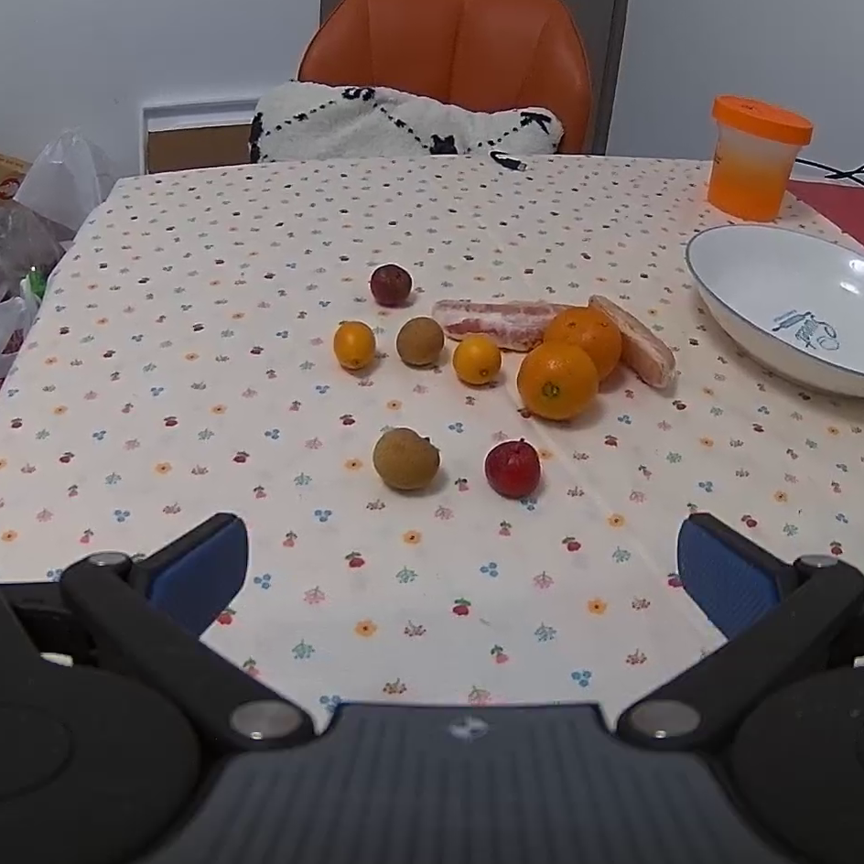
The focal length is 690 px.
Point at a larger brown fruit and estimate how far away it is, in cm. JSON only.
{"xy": [407, 459], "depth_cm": 28.4}
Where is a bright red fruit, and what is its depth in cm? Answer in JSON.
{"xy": [513, 469], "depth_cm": 28.8}
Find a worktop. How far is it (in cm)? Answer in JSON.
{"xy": [181, 224], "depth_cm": 50.0}
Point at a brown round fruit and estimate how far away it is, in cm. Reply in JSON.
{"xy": [421, 340], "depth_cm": 36.0}
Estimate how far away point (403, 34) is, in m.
1.03
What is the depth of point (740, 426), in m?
0.35
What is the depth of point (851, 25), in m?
1.04
